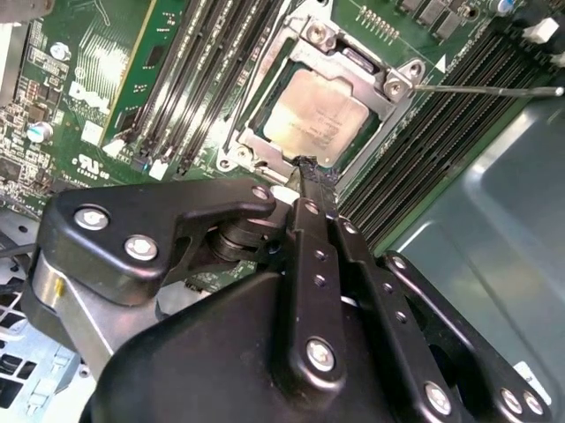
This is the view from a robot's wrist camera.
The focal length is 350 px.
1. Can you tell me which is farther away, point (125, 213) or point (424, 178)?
Point (424, 178) is deeper.
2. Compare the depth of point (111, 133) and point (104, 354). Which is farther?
Point (111, 133) lies farther out.
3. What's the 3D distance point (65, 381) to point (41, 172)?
Approximately 11.3 cm.
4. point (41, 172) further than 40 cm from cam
no
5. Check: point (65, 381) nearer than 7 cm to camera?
no
